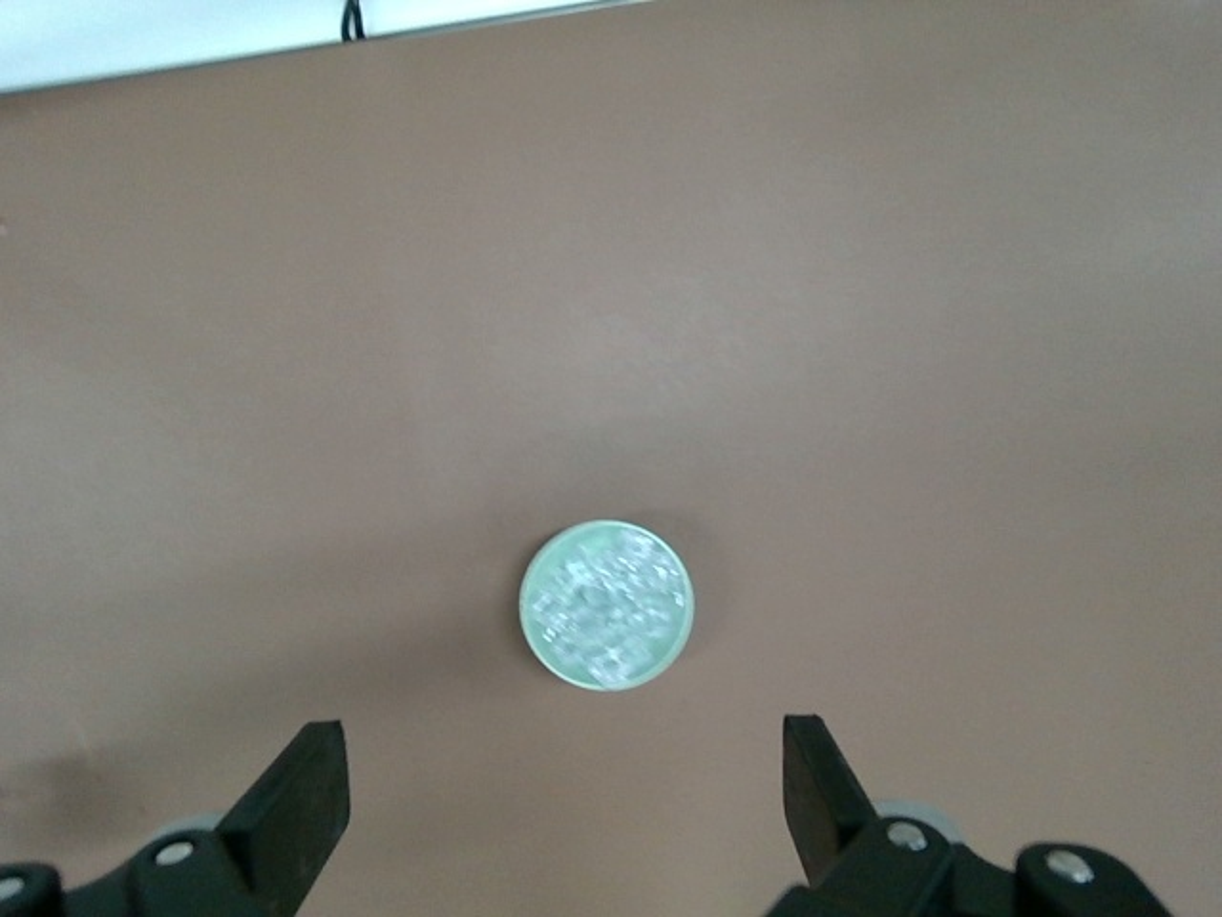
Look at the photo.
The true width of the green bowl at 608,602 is 13.4 centimetres.
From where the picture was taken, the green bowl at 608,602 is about 58.7 centimetres away.
